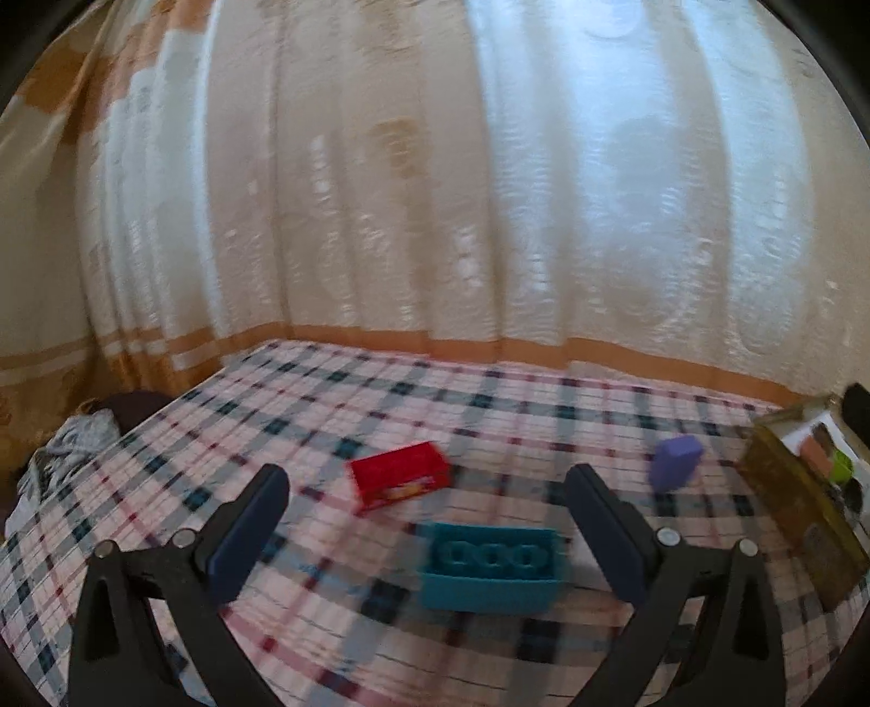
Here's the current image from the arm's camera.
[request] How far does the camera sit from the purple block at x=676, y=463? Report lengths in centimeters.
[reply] About 17.9 centimeters
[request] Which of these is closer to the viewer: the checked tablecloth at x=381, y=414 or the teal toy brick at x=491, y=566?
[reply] The teal toy brick
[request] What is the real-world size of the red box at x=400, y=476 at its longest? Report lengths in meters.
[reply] About 0.064 meters
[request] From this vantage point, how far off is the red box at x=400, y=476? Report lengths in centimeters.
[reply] About 20.7 centimeters
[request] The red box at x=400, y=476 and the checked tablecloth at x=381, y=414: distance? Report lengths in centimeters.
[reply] About 10.8 centimeters
